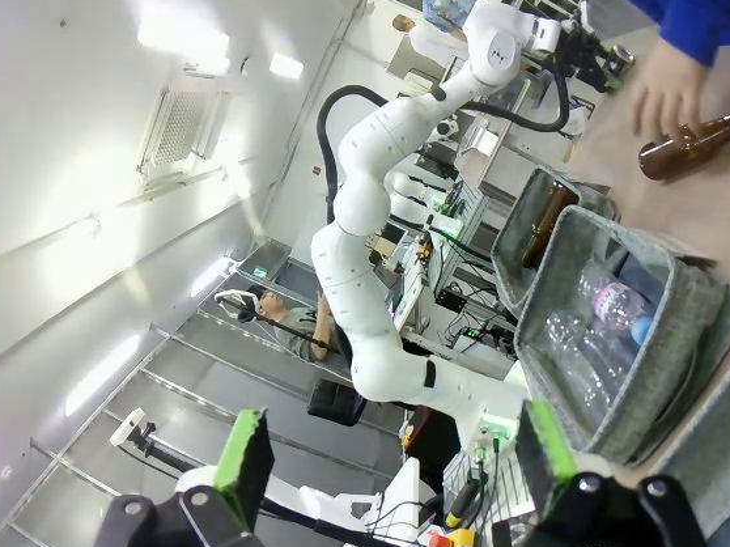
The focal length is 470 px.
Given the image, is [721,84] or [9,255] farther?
[9,255]

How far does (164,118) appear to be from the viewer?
2.810 m

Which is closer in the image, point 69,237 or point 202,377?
point 69,237

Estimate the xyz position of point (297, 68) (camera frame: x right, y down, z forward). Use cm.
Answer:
(-70.1, -208.4, 447.0)

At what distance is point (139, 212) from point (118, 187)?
35.4 centimetres

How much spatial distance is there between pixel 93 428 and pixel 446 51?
173.91 inches

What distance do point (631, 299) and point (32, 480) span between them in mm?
3356

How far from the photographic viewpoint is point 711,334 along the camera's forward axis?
1.187ft

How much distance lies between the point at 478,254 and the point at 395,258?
1.197m

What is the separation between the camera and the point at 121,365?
3.353 meters

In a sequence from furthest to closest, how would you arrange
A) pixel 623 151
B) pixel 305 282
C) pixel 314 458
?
pixel 305 282 → pixel 314 458 → pixel 623 151

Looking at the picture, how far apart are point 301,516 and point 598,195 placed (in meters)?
0.690

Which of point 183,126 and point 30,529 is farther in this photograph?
point 183,126

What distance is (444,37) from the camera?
13.420 feet

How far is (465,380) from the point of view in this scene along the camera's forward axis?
3.251 ft

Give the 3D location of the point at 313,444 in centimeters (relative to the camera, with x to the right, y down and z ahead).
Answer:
(-43.9, 141.8, 373.5)

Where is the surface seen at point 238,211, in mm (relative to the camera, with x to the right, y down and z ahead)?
(-1273, -625, 4608)

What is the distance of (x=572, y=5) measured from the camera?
3.366 m

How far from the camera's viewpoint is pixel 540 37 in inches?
30.35

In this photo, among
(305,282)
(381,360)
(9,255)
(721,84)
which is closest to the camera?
(721,84)

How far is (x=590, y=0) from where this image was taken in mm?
3450

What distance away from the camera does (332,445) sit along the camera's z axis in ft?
12.534

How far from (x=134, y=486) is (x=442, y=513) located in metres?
2.374
